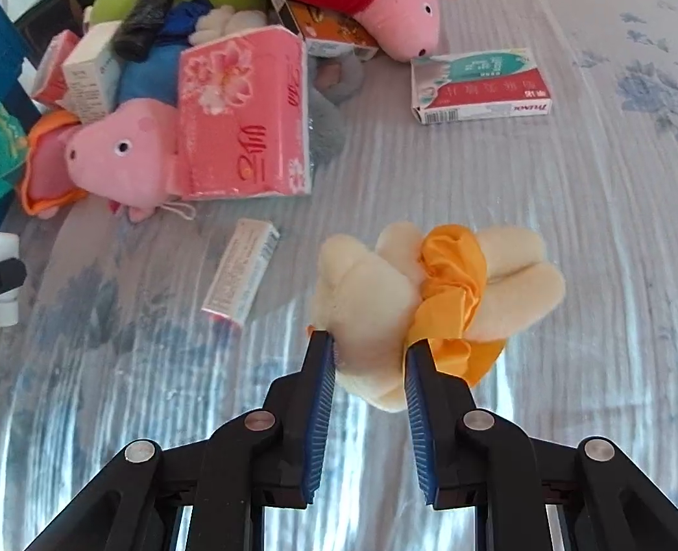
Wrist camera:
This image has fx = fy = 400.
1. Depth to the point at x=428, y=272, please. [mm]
136 mm
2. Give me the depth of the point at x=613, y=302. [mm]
199 mm
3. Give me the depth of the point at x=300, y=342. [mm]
245 mm
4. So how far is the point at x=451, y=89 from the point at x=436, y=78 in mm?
20 mm
